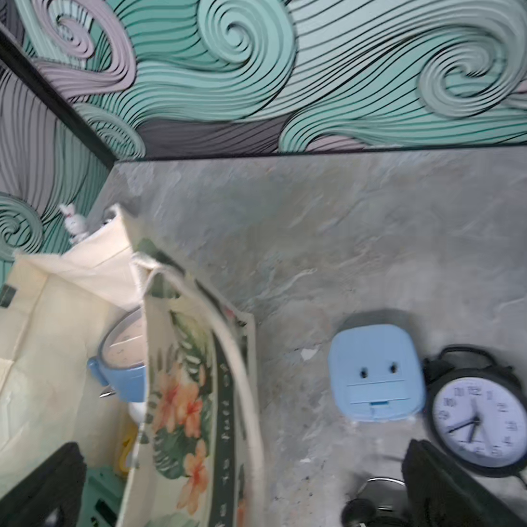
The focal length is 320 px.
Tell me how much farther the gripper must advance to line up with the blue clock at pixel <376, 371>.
20cm
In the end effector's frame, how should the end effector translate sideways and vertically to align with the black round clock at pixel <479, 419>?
23cm right, then 17cm down
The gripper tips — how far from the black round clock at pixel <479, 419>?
32cm
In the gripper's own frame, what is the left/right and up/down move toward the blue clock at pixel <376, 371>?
14cm right, then 15cm down
